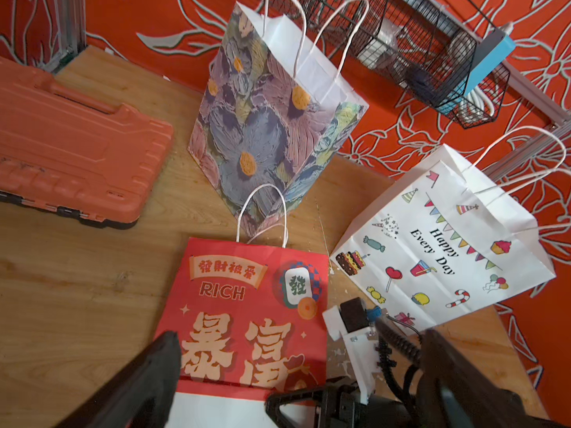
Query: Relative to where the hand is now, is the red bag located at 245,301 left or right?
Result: left
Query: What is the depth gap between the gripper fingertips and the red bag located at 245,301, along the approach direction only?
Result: 18.1 cm
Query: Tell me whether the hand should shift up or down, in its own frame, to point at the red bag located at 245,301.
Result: down
